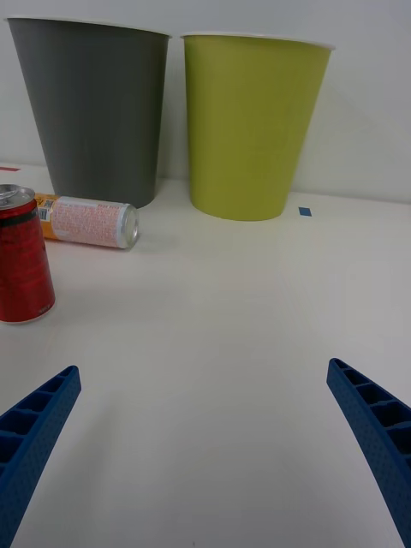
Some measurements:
Question: Could you tell me how far apart point x=277, y=92 and point x=246, y=136 really are? (in mm) Answer in JSON.
Answer: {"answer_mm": 63}

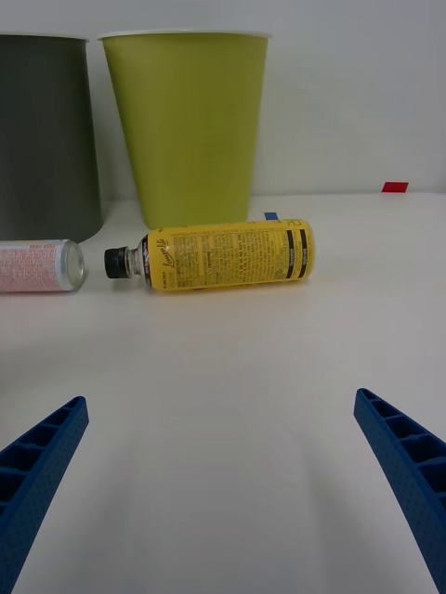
Question: Could you tell me how far apart point x=176, y=516 and point x=268, y=406 really are? (in mm) Answer in JSON.
Answer: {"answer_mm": 93}

